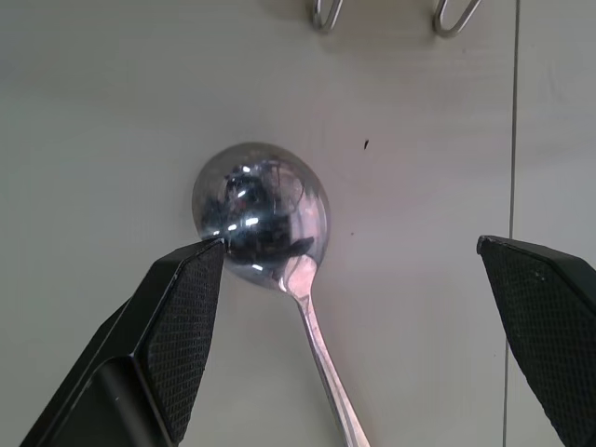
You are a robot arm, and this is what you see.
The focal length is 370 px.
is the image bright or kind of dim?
It's a bit dim, with soft, flat lighting over most of the surface.
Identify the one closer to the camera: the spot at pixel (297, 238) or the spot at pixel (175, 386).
The spot at pixel (175, 386), by the look of it.
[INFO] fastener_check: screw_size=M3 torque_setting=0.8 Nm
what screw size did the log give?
M3
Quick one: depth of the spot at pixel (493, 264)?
Depth: 9.4 centimeters.
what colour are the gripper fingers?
black
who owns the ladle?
can't tell from the photo
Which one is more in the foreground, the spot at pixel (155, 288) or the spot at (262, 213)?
The spot at pixel (155, 288) is closest.
